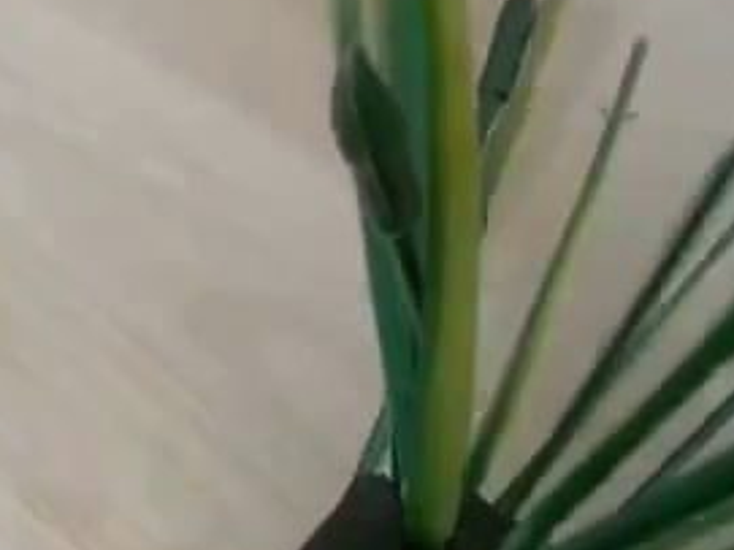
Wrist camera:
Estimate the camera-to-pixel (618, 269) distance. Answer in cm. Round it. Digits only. 15
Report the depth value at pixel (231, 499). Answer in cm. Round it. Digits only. 17
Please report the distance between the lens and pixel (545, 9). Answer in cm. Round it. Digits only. 16
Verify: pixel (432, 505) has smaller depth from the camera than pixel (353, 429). Yes
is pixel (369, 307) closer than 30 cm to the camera Yes
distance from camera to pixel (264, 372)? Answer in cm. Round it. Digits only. 17
